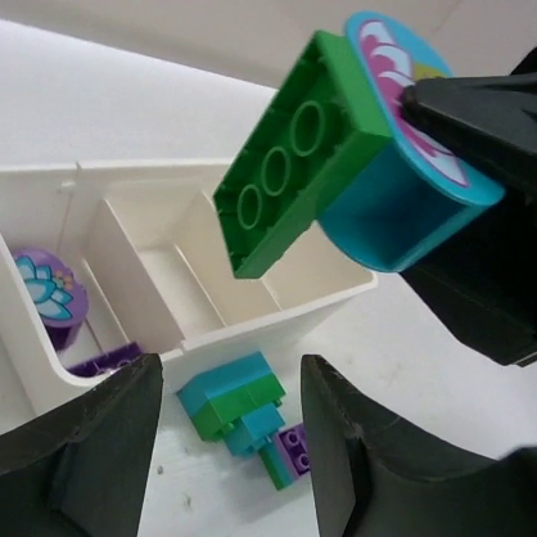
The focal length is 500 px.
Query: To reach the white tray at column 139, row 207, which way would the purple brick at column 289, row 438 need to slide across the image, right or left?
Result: left
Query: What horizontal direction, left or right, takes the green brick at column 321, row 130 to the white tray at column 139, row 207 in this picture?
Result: left
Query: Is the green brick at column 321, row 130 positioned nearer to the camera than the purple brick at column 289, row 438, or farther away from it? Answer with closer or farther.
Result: closer
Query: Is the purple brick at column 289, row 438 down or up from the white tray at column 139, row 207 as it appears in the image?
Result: down
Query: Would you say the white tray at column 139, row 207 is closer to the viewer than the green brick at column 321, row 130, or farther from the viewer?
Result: farther
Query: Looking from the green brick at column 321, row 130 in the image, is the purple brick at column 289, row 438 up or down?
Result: down
